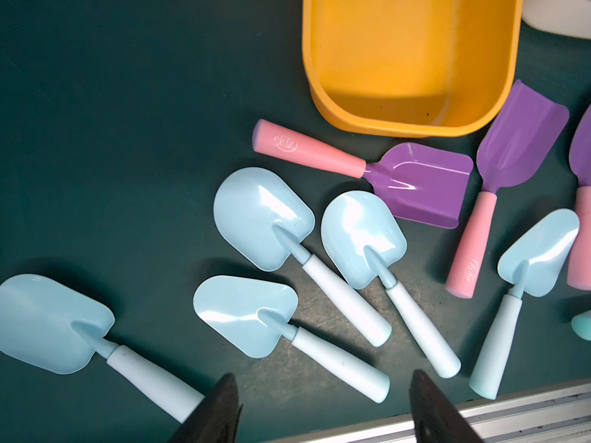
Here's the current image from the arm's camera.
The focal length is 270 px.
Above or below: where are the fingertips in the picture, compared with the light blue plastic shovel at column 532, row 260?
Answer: below
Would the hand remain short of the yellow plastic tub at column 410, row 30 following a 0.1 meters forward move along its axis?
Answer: yep
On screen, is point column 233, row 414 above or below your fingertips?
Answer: below
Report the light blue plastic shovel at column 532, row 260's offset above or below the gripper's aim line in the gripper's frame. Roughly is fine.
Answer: 3 inches down
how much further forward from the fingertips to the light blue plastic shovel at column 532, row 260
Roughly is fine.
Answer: 7 inches
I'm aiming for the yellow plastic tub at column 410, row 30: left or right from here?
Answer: right
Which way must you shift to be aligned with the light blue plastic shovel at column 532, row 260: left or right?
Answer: right
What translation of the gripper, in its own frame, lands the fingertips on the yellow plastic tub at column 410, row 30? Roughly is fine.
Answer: 3 inches right, 5 inches up, 9 inches forward
